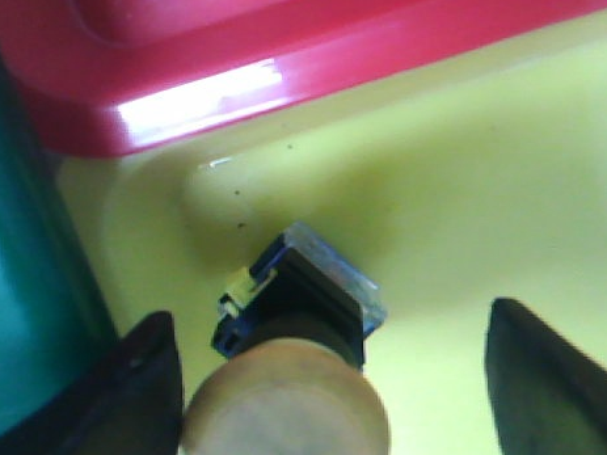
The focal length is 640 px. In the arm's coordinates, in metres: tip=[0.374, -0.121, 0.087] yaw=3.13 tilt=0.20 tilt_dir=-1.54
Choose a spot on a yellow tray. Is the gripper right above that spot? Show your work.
Yellow tray: pixel (560, 168)
Going straight down, the gripper lands at: (344, 357)
Error right in the picture ~ 0.063 m
Error up in the picture ~ 0.022 m
Picture right, in the arm's axes = (cos(yaw), sin(yaw)) = (cos(3.13), sin(3.13)) = (-1.000, 0.012)
Picture up, in the arm's axes = (-sin(yaw), cos(yaw)) = (-0.012, -1.000)
Move = error right * picture right + error up * picture up = 0.063 * (-1.000, 0.012) + 0.022 * (-0.012, -1.000) = (-0.063, -0.021) m
Target = tip + move = (0.374, -0.121) + (-0.063, -0.021) = (0.311, -0.142) m
Length of the move = sqrt((-0.063)**2 + (-0.021)**2) = 0.066 m
Lined up (within 0.02 m)? 0.066 >= 0.02, so no
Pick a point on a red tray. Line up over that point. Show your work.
Red tray: pixel (164, 11)
Going straight down, the gripper lands at: (344, 357)
Error right in the picture ~ -0.046 m
Error up in the picture ~ 0.067 m
Picture right, in the arm's axes = (cos(yaw), sin(yaw)) = (cos(3.13), sin(3.13)) = (-1.000, 0.012)
Picture up, in the arm's axes = (-sin(yaw), cos(yaw)) = (-0.012, -1.000)
Move = error right * picture right + error up * picture up = -0.046 * (-1.000, 0.012) + 0.067 * (-0.012, -1.000) = (0.045, -0.068) m
Target = tip + move = (0.374, -0.121) + (0.045, -0.068) = (0.419, -0.189) m
Length of the move = sqrt(0.045**2 + (-0.068)**2) = 0.082 m
Already lined up (within 0.02 m)? 0.082 >= 0.02, so no
